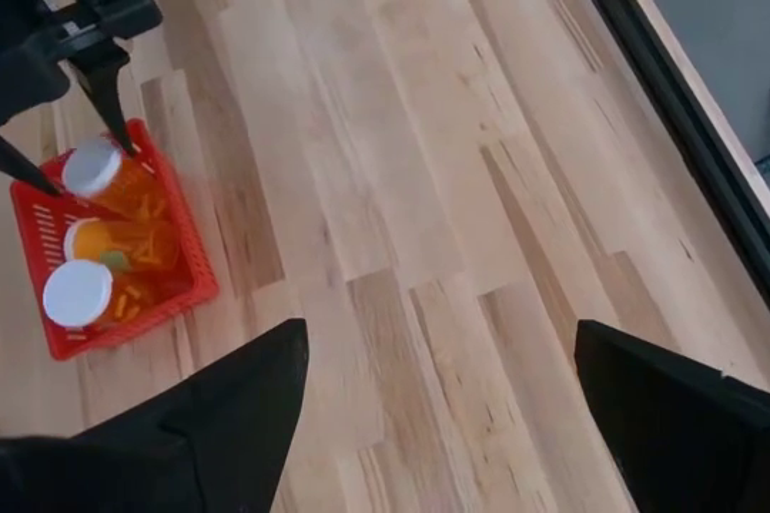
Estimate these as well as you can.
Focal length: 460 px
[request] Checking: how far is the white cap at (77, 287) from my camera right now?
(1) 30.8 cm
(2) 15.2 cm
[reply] 1
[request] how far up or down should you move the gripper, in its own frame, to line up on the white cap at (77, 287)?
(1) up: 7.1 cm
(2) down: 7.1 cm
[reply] 2
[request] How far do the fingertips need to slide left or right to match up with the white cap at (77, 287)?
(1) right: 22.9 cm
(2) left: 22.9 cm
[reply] 2
